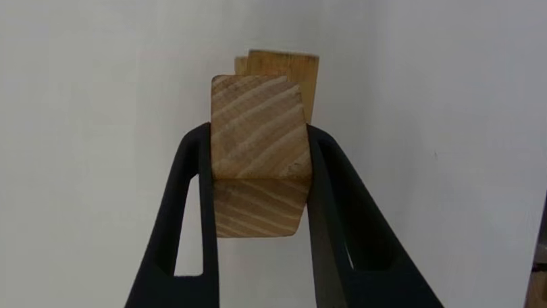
Work out whether the surface at (417, 213) or the surface at (288, 163) is the more distant one. The surface at (417, 213).
Tell me how far into the scene the surface at (527, 145) sits, measured from the camera. 250 mm or so.
130 mm — is the surface at (10, 164) closer than that to the camera? Return a boolean. False
How far does the surface at (483, 104) lie from the point of view of this shot? I'd say 243 mm.
From where this photo was taken, how far away is the surface at (71, 284)? About 238 mm from the camera.
